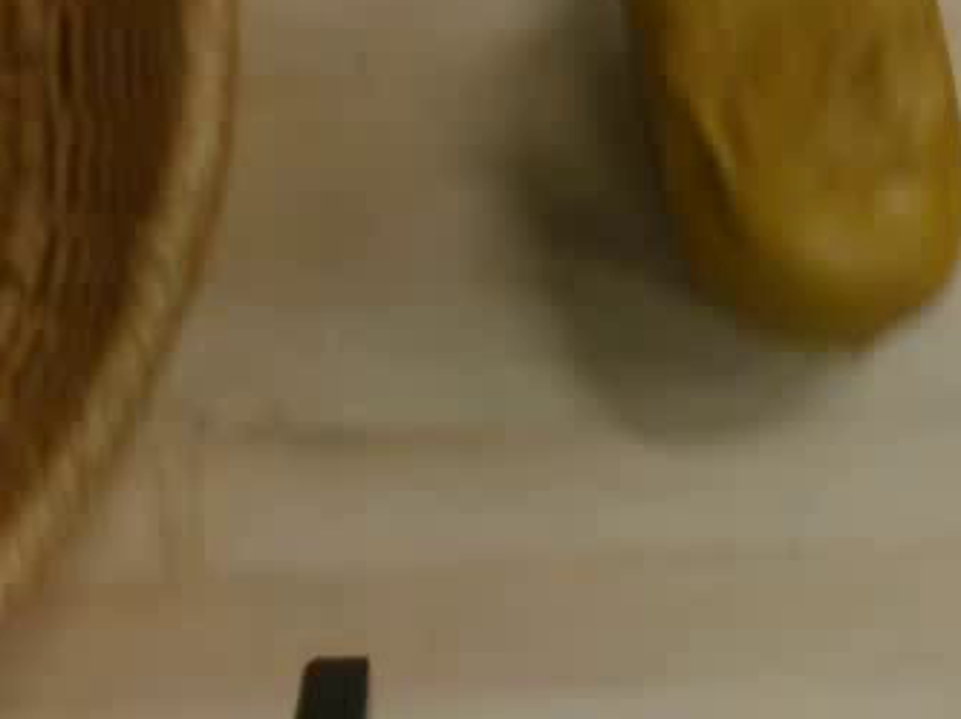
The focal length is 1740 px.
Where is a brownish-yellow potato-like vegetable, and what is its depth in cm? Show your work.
Location: (783, 10)
Endpoints: (650, 106), (943, 41)
Span in the image = sqrt((943 - 650)^2 + (106 - 41)^2) = 300 px
Real span: about 4.7 cm
Depth = focal length * real span / span in the image = 1740 * 4.7 / 300 = 27.3 cm
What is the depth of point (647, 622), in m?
0.317
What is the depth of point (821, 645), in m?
0.314
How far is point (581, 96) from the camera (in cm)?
33.1
